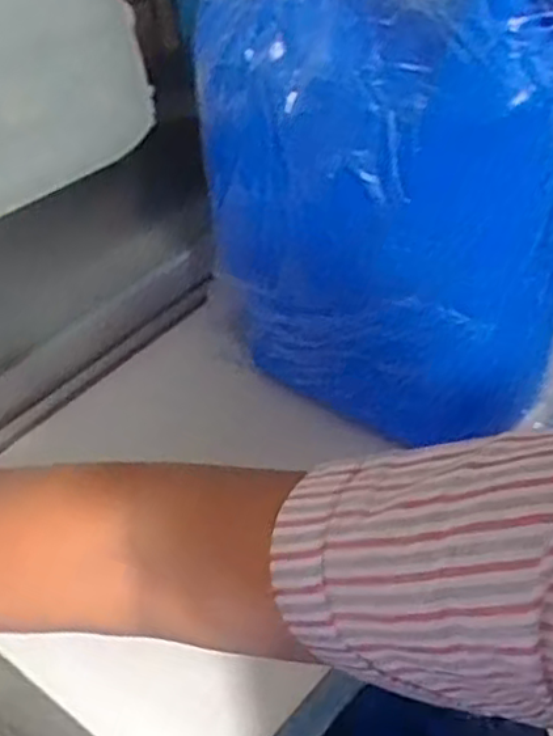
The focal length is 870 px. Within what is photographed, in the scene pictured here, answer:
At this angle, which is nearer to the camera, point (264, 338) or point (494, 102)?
point (494, 102)

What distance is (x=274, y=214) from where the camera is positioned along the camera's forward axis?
753 millimetres

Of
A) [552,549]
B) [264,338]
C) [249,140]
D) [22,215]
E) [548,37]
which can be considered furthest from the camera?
[22,215]

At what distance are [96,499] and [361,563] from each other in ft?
0.435

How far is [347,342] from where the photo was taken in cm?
76.3

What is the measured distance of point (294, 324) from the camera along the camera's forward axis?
79.8 cm

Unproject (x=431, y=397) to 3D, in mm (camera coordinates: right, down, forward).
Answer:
(136, 26, 764)

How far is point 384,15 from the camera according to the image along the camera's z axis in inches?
24.36

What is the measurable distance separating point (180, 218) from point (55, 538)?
30.34 inches

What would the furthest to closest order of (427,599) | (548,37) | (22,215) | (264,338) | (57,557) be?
(22,215)
(264,338)
(548,37)
(57,557)
(427,599)

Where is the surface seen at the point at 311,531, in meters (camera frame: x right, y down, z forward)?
(0.013, 0.060, 0.315)

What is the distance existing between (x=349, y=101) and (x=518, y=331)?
0.233 metres

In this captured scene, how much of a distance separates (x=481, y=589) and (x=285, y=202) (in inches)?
20.45

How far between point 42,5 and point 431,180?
1.288 feet

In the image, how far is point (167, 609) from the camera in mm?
371

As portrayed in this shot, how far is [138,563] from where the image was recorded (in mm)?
370

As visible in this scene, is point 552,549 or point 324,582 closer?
point 552,549

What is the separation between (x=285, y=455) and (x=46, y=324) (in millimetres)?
328

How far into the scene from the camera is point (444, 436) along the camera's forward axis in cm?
79.5

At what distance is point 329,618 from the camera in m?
0.305

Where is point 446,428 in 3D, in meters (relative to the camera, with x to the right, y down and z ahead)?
(0.154, 0.056, 0.790)

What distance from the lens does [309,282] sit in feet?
2.489

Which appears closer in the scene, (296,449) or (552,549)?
(552,549)
